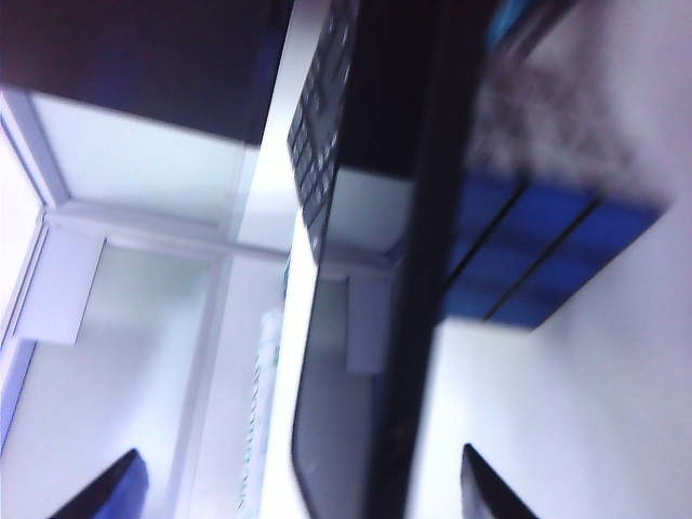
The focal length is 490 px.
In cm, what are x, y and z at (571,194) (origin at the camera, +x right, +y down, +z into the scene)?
(5.1, -1.5, 11.4)

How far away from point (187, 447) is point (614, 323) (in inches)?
28.43

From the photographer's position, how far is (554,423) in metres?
0.149

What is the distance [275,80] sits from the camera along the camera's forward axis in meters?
0.367

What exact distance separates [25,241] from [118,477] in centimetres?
81.3

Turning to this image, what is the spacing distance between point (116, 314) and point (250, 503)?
0.361 meters

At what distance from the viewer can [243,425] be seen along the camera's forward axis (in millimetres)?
757

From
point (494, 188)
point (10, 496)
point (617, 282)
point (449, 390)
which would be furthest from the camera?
point (10, 496)

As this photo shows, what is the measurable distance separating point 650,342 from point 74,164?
0.745 m

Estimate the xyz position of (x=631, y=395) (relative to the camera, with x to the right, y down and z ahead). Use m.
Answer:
(0.070, 0.034, 0.124)

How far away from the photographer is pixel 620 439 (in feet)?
0.412

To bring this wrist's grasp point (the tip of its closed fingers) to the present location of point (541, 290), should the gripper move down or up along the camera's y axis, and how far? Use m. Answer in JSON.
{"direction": "up", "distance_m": 0.028}

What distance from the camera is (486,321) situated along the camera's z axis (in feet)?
0.511

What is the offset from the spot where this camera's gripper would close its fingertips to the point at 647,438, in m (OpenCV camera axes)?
(0.080, 0.006, 0.022)

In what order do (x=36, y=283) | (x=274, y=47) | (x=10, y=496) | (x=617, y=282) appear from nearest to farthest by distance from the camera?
(x=617, y=282), (x=274, y=47), (x=10, y=496), (x=36, y=283)

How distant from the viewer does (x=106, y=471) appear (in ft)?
0.280

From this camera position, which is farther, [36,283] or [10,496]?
[36,283]

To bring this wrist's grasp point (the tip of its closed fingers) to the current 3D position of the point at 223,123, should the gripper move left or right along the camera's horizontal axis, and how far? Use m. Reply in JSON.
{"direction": "left", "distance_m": 0.101}

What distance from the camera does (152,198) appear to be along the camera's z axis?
75.5 centimetres

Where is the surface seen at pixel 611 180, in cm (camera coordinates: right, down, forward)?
(6.2, -1.9, 11.8)

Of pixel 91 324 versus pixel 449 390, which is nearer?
pixel 449 390

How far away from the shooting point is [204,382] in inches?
30.15

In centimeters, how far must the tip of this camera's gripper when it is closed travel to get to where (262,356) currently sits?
65.0

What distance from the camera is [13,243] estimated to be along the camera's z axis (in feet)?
2.464

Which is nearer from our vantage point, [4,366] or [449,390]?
[449,390]

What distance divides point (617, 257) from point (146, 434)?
75.5 centimetres

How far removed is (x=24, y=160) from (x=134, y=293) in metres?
0.247
